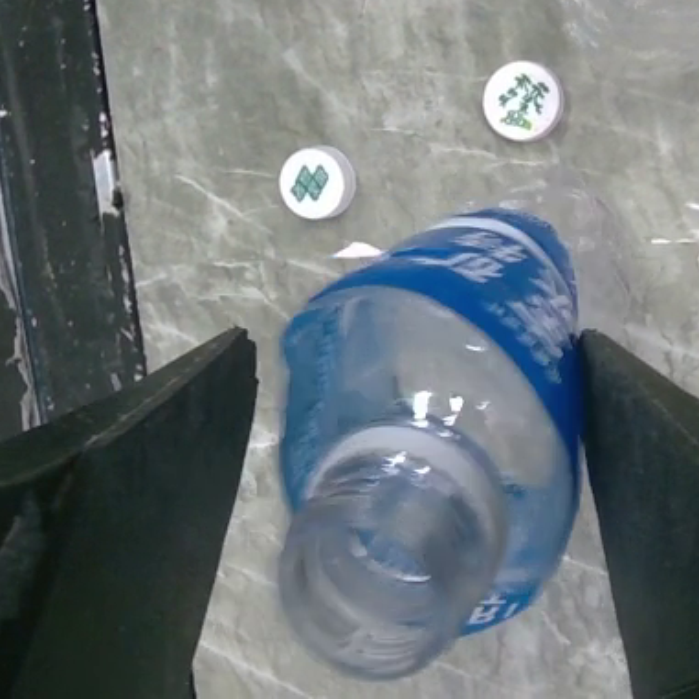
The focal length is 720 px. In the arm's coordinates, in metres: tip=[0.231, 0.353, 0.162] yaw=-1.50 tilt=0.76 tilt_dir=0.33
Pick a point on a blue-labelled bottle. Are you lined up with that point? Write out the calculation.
Blue-labelled bottle: pixel (432, 450)
Going straight down, the gripper lands at: (413, 344)
Offset right in the image ≈ 0.016 m
Offset up in the image ≈ -0.003 m
Image right, in the arm's axes = (cos(yaw), sin(yaw)) = (cos(-1.50), sin(-1.50)) = (0.071, -0.997)
Image up, in the arm's axes = (-sin(yaw), cos(yaw)) = (0.997, 0.071)
Move = offset right × image right + offset up × image up = 0.016 × (0.071, -0.997) + (-0.003) × (0.997, 0.071) = (-0.002, -0.016) m
New position = tip + move = (0.231, 0.353) + (-0.002, -0.016) = (0.229, 0.337) m
Length of the move = √((-0.002)² + (-0.016)²) = 0.016 m
Lined up (within 0.02 m)? 0.016 < 0.02, so yes
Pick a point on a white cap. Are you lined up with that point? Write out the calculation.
White cap: pixel (318, 177)
Going straight down, the gripper lands at: (413, 344)
Offset right in the image ≈ -0.080 m
Offset up in the image ≈ 0.028 m
Image right, in the arm's axes = (cos(yaw), sin(yaw)) = (cos(-1.50), sin(-1.50)) = (0.071, -0.997)
Image up, in the arm's axes = (-sin(yaw), cos(yaw)) = (0.997, 0.071)
Move = offset right × image right + offset up × image up = -0.080 × (0.071, -0.997) + 0.028 × (0.997, 0.071) = (0.022, 0.082) m
New position = tip + move = (0.231, 0.353) + (0.022, 0.082) = (0.253, 0.435) m
Length of the move = √(0.022² + 0.082²) = 0.085 m
Lined up (within 0.02 m)? 0.085 ≥ 0.02, so no
